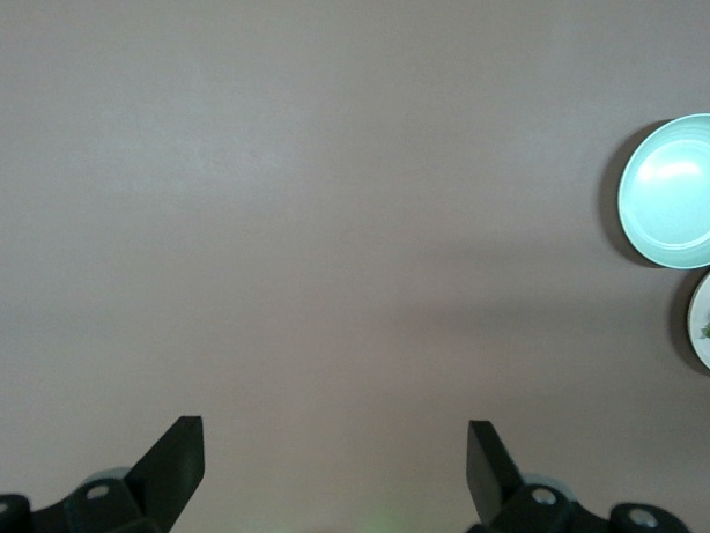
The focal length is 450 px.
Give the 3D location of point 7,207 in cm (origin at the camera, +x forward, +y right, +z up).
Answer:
(59.7, -45.8, 7.8)

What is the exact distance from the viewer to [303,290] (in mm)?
617

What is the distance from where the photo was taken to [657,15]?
55.6cm

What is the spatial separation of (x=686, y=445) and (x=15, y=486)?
39.54 inches

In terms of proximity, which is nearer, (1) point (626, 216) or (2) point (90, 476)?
(1) point (626, 216)

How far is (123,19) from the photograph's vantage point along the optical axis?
0.56m

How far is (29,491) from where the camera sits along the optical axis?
26.31 inches

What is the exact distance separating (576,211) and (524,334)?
7.24 inches

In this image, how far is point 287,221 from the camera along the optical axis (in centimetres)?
60.0

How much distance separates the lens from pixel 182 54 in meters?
0.56

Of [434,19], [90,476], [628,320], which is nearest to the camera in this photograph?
[434,19]

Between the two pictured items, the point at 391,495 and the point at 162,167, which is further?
the point at 391,495

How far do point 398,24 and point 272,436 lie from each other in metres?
0.58

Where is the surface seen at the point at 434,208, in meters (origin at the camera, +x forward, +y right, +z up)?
(0.597, 0.106, 0.077)

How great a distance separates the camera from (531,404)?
0.64m

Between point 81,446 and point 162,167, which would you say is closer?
point 162,167

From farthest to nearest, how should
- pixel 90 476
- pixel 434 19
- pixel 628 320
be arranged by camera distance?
pixel 90 476 → pixel 628 320 → pixel 434 19

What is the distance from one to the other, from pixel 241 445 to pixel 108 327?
0.828ft

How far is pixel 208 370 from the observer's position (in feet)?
2.09

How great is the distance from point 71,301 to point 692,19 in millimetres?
892

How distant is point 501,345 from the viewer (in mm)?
630

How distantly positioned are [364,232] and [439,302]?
14.2cm

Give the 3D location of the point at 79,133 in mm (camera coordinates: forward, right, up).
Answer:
(581, -354, 171)
